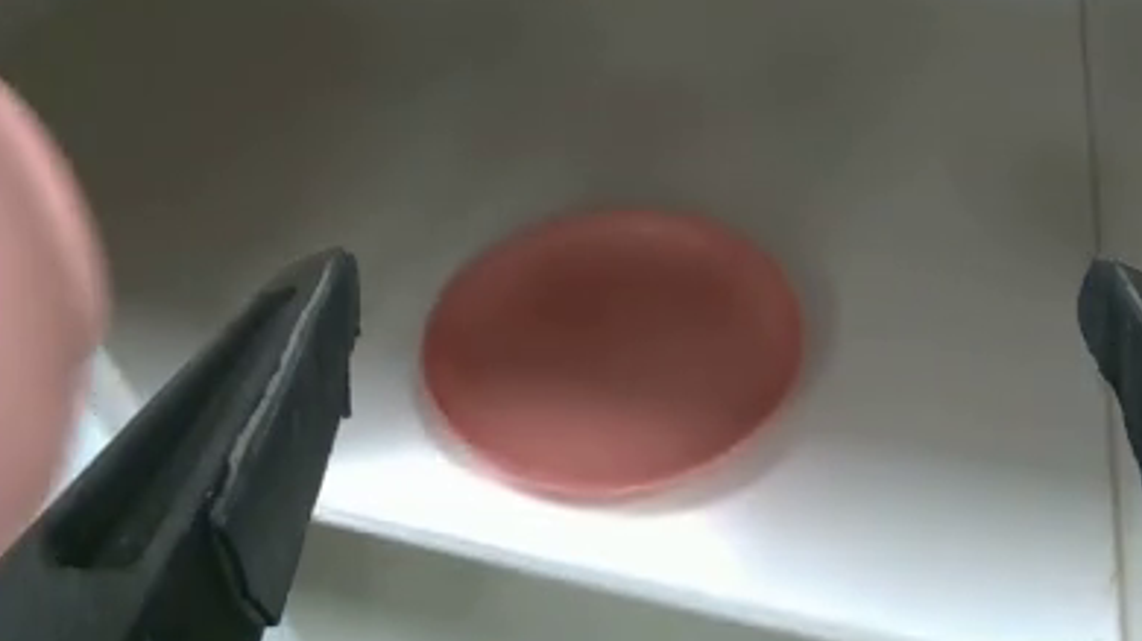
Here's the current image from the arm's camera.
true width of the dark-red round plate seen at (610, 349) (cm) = 17
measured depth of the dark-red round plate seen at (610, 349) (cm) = 43
